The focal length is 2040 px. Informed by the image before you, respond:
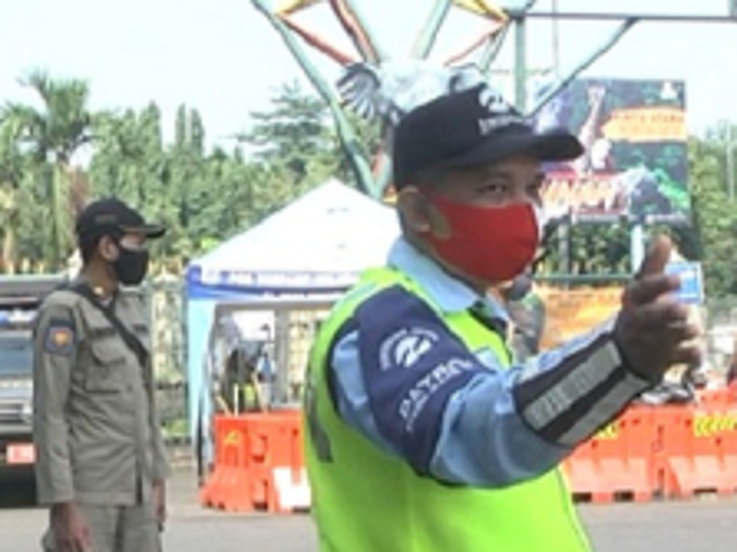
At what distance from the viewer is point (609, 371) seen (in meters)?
2.56

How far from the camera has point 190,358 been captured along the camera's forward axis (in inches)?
798

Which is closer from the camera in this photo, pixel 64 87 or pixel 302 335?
pixel 302 335

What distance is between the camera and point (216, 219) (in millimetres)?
52498

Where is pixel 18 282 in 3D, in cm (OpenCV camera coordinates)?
(-442, 9, 2591)

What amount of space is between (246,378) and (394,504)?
23.6 metres

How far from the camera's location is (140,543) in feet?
23.1

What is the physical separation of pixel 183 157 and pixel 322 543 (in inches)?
2027

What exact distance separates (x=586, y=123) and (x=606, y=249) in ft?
30.8

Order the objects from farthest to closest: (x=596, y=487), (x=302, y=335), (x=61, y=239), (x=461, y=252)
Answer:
(x=61, y=239) > (x=302, y=335) > (x=596, y=487) > (x=461, y=252)

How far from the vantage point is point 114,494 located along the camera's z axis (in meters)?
6.91

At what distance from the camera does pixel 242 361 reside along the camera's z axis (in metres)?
26.8

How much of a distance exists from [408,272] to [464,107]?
11.0 inches

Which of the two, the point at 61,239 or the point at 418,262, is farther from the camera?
the point at 61,239

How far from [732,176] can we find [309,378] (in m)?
73.5

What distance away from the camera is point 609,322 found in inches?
102

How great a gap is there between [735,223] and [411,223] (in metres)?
67.1

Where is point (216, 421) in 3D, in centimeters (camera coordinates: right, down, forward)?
(-136, 130, 1825)

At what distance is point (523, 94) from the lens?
23.4 metres

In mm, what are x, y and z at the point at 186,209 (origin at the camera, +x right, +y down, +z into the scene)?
(-4603, -1672, 51989)

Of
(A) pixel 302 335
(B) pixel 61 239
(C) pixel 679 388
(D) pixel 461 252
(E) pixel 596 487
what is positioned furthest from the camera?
(B) pixel 61 239

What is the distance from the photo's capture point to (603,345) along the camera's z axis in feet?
8.40
